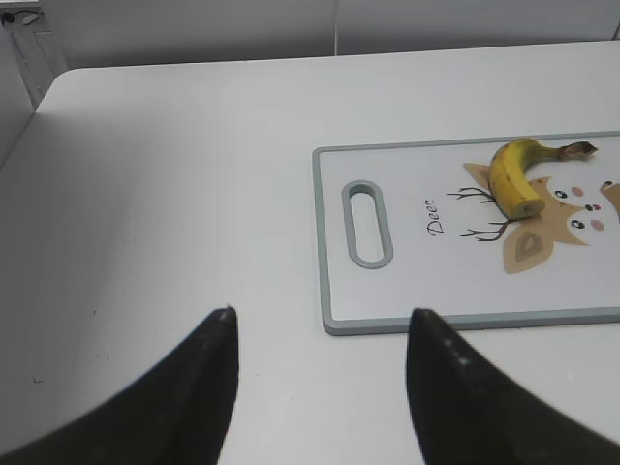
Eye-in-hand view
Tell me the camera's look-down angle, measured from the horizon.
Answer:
Approximately 49°.
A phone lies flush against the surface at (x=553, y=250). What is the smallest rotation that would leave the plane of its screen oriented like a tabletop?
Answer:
Approximately 1°.
